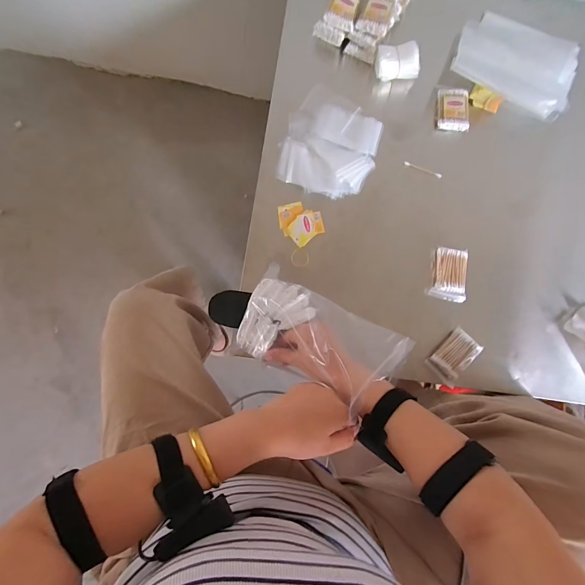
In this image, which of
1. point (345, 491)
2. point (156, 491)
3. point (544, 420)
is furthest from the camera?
point (345, 491)

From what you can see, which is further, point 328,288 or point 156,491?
point 328,288

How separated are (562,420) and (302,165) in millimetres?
509

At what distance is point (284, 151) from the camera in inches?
22.76

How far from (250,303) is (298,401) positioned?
0.558 ft

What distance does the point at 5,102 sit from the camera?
100.1cm

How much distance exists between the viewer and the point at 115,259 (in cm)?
99.5

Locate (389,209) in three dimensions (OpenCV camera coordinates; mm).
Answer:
(176, -150, 596)

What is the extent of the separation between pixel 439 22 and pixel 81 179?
1030 millimetres

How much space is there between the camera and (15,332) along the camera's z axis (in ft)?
2.999

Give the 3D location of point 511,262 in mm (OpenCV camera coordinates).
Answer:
(424, -57, 637)

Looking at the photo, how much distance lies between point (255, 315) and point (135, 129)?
2.965 ft

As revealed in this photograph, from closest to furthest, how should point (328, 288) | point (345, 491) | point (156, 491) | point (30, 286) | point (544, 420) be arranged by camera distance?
point (156, 491) → point (544, 420) → point (345, 491) → point (328, 288) → point (30, 286)

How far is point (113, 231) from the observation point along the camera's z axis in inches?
39.31

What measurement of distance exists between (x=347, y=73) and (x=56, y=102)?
36.99 inches

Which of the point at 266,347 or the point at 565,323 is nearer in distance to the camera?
the point at 266,347

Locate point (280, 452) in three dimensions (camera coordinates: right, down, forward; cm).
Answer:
(-1.2, 16.7, 34.3)

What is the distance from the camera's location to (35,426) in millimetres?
937

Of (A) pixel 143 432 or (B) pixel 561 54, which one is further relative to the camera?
(B) pixel 561 54

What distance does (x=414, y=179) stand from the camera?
0.592m

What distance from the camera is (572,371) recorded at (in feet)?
1.941

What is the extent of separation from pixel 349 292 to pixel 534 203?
0.394 m

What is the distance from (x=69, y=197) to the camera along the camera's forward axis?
3.276 ft
